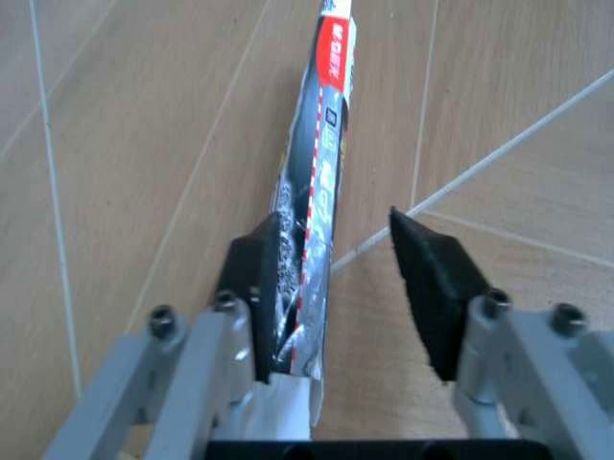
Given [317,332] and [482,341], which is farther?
[317,332]

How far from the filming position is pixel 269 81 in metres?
0.24

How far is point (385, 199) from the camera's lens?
196 mm

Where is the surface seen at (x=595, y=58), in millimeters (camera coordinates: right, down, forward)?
(222, -99, 233)

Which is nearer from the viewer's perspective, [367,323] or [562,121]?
[367,323]

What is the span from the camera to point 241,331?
0.280ft

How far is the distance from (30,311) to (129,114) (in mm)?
118

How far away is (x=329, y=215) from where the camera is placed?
0.458 feet

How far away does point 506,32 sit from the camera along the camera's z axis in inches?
9.76

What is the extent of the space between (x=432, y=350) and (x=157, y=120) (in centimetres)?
21.7

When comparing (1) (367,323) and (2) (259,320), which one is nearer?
(2) (259,320)

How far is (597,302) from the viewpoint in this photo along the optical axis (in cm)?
16.5

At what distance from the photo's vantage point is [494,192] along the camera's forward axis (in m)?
0.19

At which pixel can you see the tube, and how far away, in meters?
(320, 163), 0.142 meters

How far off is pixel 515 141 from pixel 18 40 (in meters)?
0.41

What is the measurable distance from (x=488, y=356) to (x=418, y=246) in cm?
3.5

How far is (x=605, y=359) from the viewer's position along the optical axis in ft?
0.23

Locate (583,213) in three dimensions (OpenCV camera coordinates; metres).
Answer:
(0.170, -0.008, 0.185)
